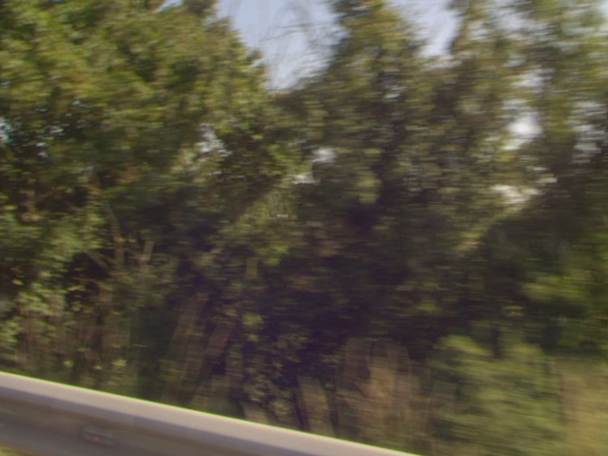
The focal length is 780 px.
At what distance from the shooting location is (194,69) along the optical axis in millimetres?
8970

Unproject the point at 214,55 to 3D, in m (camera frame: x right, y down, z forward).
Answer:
(-1.01, -1.92, 9.05)

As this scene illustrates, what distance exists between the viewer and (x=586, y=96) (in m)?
6.29

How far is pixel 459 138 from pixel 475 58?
2.63 ft

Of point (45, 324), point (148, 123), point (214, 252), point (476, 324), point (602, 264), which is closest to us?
point (602, 264)

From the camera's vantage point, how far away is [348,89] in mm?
8251

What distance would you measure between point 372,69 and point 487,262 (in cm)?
274

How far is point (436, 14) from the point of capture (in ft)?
25.6

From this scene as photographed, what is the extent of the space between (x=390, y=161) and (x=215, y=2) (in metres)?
2.88

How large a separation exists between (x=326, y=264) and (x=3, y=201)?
655 centimetres

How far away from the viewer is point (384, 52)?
7113mm

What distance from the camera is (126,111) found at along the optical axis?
8.21 metres

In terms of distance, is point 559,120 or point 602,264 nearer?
point 602,264

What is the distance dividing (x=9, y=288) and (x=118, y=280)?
5.98 ft

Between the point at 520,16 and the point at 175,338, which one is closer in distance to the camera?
the point at 520,16

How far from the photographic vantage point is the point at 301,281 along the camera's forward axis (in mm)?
7465

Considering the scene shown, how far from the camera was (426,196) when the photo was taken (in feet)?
26.8

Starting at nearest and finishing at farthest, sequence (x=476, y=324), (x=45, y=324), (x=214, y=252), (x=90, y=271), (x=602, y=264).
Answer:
(x=602, y=264) → (x=476, y=324) → (x=214, y=252) → (x=45, y=324) → (x=90, y=271)

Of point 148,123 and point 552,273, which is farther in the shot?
point 148,123

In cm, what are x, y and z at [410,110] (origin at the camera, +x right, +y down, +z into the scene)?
(129, -135, 919)

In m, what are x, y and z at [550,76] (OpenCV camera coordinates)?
(2.09, -1.23, 6.34)

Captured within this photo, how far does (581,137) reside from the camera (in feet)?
19.7

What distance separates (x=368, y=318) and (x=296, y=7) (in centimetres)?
315
